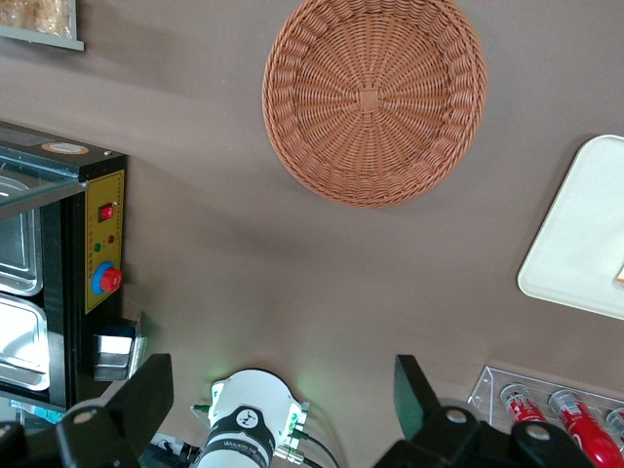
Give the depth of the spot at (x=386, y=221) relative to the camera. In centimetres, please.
About 61.6 cm
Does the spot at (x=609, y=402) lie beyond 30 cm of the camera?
Yes
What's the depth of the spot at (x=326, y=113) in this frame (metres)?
About 0.555 m
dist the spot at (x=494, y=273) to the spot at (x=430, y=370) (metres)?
About 0.223 m
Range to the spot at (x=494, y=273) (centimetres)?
About 62.4 cm
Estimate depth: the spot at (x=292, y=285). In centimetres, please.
About 68.1 cm
